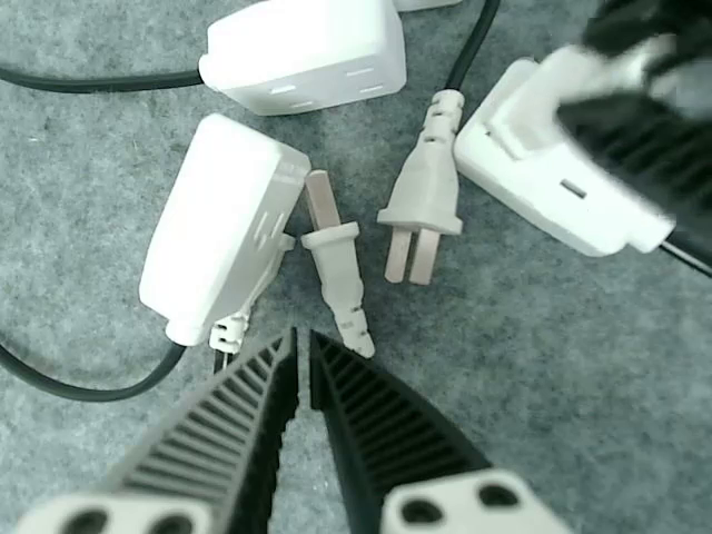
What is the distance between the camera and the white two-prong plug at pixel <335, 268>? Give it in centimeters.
13.5
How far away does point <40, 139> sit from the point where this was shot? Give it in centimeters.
17.6
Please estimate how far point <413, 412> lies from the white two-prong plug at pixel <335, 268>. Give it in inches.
2.1
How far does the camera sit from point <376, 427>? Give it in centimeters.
8.9
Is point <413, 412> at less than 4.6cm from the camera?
no
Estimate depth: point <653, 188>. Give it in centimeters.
6.8
